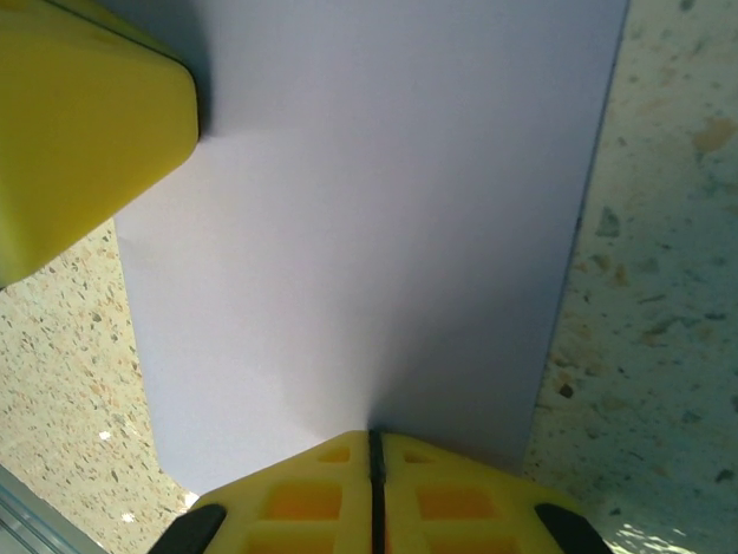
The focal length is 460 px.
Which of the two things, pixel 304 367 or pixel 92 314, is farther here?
pixel 92 314

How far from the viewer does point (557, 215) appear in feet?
0.20

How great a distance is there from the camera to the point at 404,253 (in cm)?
7.4

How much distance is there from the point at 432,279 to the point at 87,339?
11.9 cm

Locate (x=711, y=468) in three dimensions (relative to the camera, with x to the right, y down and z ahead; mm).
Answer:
(46, 26, 61)

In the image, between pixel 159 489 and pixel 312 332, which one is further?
pixel 159 489

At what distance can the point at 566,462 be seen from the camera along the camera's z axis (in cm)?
7.2

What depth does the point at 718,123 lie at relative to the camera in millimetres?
49

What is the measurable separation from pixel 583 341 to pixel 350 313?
0.127ft

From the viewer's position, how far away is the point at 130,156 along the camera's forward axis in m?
0.07

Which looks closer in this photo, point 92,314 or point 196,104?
point 196,104

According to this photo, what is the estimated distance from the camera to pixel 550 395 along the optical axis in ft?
0.23

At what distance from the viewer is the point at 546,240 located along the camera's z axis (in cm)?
6.2

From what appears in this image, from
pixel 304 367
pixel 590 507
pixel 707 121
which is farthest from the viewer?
pixel 304 367

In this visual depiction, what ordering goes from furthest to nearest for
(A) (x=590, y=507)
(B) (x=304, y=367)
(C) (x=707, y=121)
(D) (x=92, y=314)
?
(D) (x=92, y=314)
(B) (x=304, y=367)
(A) (x=590, y=507)
(C) (x=707, y=121)

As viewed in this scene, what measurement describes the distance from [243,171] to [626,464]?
0.259 ft

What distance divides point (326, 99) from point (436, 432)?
6.0 centimetres

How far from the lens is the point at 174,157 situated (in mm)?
78

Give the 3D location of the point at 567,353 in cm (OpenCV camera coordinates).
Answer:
(2.9, 1.1, 6.6)

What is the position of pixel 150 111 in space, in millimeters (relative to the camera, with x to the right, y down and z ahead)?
(-33, -25, 70)

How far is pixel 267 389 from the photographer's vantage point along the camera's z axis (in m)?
0.10

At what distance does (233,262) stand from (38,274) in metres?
0.09
